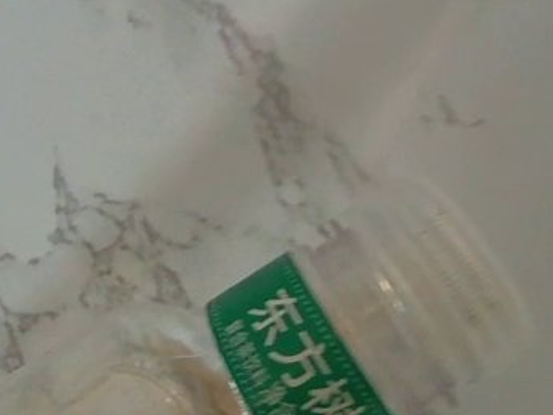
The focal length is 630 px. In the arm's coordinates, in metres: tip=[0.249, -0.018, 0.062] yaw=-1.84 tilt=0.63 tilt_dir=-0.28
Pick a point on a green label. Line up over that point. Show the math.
Green label: at (313, 391)
Spot straight below the gripper: (292, 330)
Offset right in the image ≈ 0.004 m
Offset up in the image ≈ -0.010 m
Image right, in the arm's axes = (cos(yaw), sin(yaw)) = (cos(-1.84), sin(-1.84)) = (-0.266, -0.964)
Image up, in the arm's axes = (-sin(yaw), cos(yaw)) = (0.964, -0.266)
Move = offset right × image right + offset up × image up = 0.004 × (-0.266, -0.964) + (-0.010) × (0.964, -0.266) = (-0.011, -0.001) m
New position = tip + move = (0.249, -0.018) + (-0.011, -0.001) = (0.238, -0.019) m
Length of the move = √((-0.011)² + (-0.001)²) = 0.011 m
Lined up already (within 0.02 m)? 0.011 < 0.02, so yes
